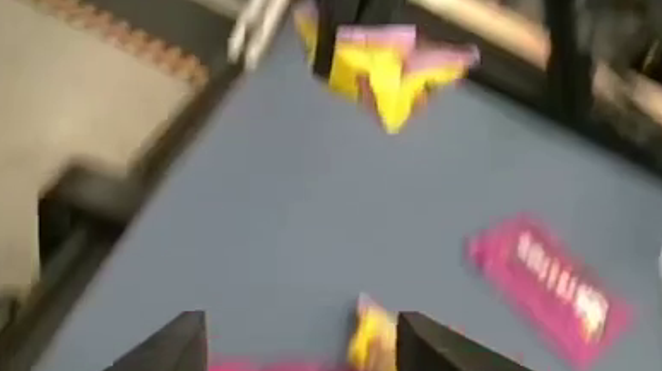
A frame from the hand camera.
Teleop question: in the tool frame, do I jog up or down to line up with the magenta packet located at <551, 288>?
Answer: The gripper should go down.
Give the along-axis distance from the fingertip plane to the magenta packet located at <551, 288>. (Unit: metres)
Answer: 0.171 m in the pointing direction.
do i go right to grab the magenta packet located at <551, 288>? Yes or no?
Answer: yes
